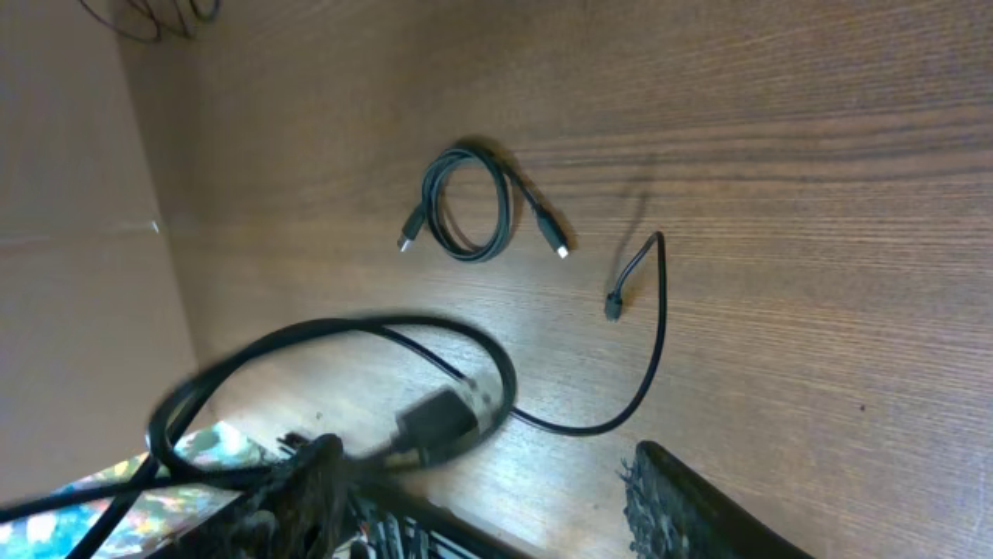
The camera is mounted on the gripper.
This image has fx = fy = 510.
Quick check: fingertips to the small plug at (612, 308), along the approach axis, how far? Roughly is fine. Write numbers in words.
two hundred seventeen millimetres
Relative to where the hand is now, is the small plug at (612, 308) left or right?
right
